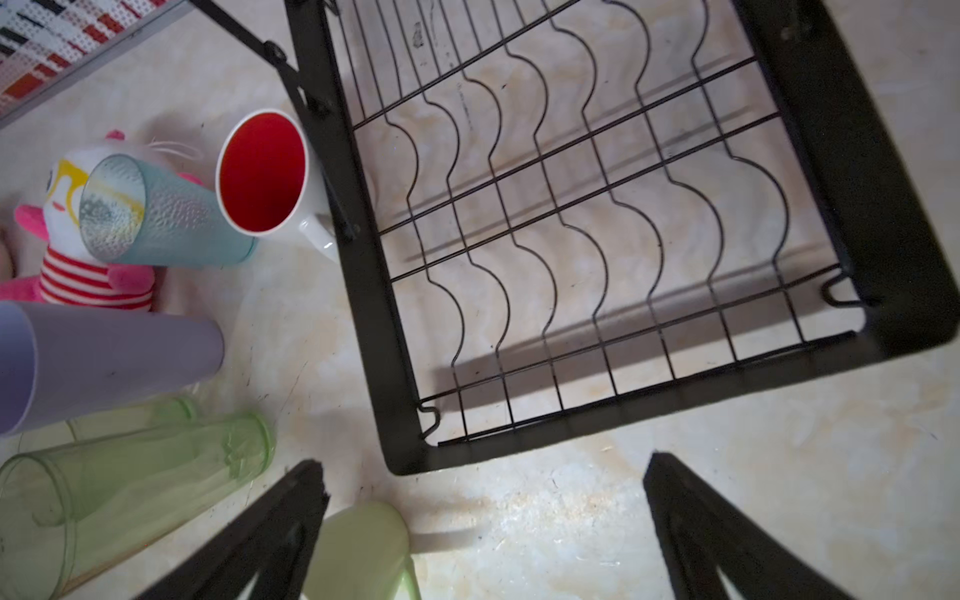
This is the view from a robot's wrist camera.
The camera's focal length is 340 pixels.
Query: If the translucent green tumbler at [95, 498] were shoved sideways into the white red-lined mug, which side of the translucent green tumbler would take the hit, left or right, as the camera sees it?
Result: Right
Query: If the robot's rightward approach in the camera view was meant to end in line with the translucent green tumbler, which error did it make, overshot or stopped short?
Result: Overshot
Query: In a NumPy image array indexed as img[row, col] with row 0 at the top, is the row index of the translucent green tumbler larger than that of the white red-lined mug?
Result: Yes
